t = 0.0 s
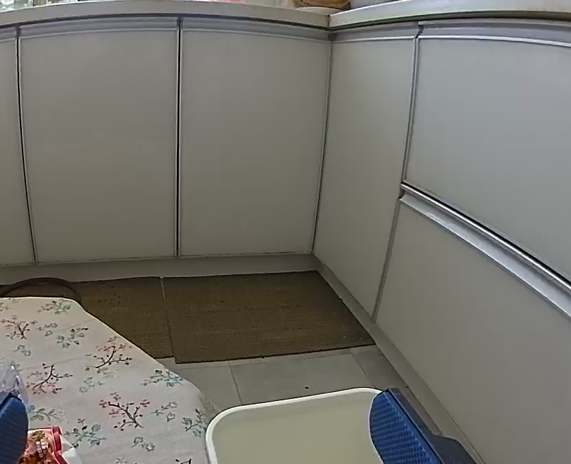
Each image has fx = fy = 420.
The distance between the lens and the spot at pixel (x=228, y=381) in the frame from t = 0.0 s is 81 centimeters.
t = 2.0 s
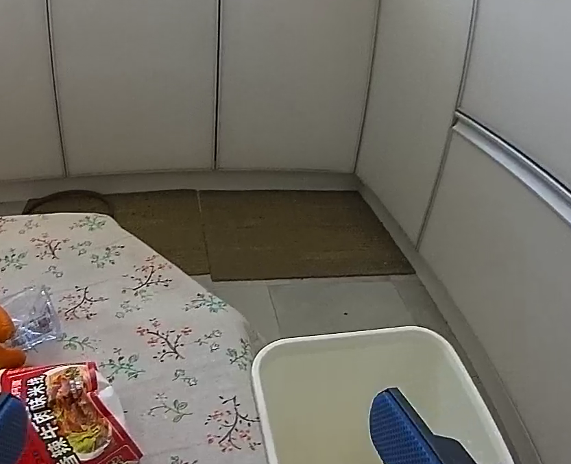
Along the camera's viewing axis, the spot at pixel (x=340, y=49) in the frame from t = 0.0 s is 102 centimeters out.
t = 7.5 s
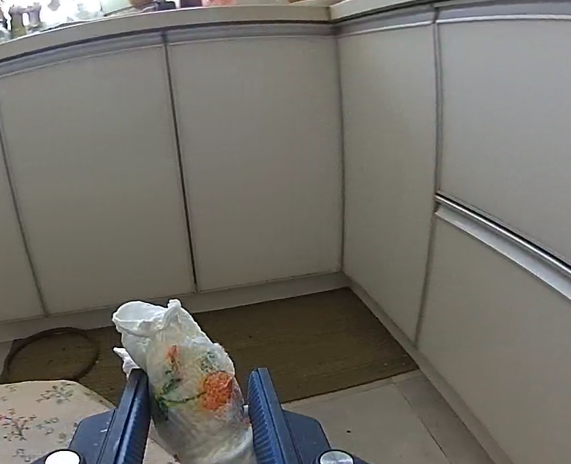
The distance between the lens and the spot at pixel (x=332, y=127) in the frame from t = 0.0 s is 111 centimeters.
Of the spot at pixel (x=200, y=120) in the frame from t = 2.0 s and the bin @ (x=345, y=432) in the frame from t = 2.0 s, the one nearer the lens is the bin @ (x=345, y=432) in the frame from t = 2.0 s.
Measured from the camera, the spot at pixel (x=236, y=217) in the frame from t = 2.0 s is 107 centimeters away.
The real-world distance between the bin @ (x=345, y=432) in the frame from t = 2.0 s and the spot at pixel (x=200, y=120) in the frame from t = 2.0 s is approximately 80 centimeters.
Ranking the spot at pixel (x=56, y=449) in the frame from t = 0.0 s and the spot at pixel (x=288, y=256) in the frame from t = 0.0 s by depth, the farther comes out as the spot at pixel (x=288, y=256) in the frame from t = 0.0 s.
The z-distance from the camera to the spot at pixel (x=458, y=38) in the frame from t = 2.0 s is 69 centimeters.
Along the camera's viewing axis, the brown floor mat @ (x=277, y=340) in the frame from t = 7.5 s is 99 centimeters out.
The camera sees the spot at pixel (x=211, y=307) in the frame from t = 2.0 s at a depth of 44 centimeters.
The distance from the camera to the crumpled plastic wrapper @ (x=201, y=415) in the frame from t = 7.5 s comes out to 10 centimeters.
